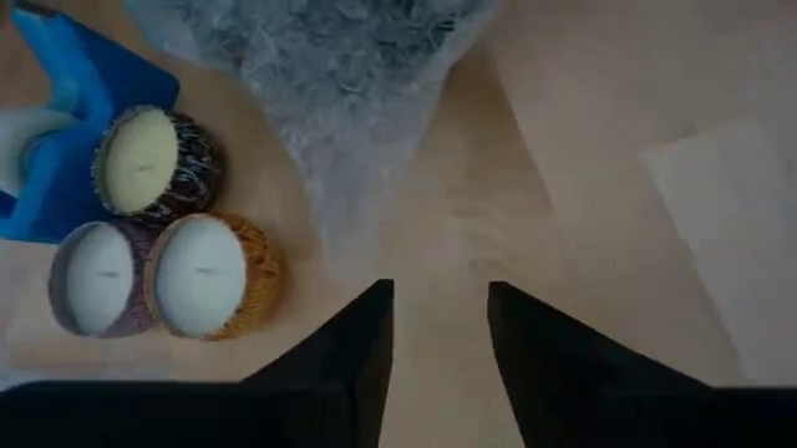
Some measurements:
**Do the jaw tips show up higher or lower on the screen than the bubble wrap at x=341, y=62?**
lower

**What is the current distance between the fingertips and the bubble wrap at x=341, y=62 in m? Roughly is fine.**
0.16 m

